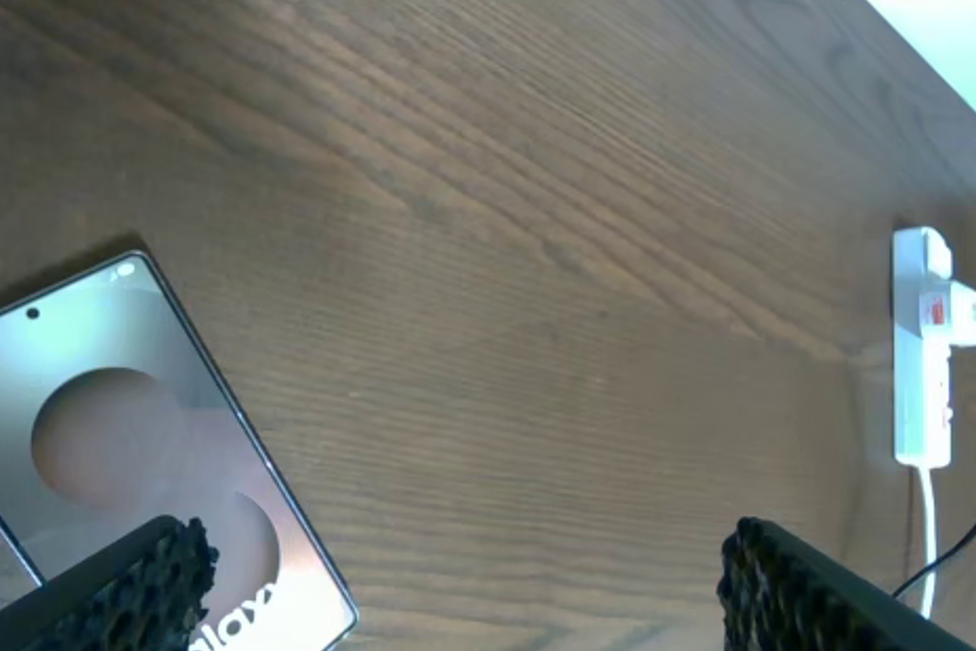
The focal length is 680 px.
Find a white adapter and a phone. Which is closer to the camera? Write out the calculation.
White adapter: pixel (935, 303), depth ≈ 55.7 cm
Phone: pixel (72, 400), depth ≈ 21.8 cm
Compare the depths: 21.8 < 55.7
Closer: phone
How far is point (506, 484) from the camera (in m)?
0.325
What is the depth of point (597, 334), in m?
0.371
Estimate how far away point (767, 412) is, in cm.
46.3
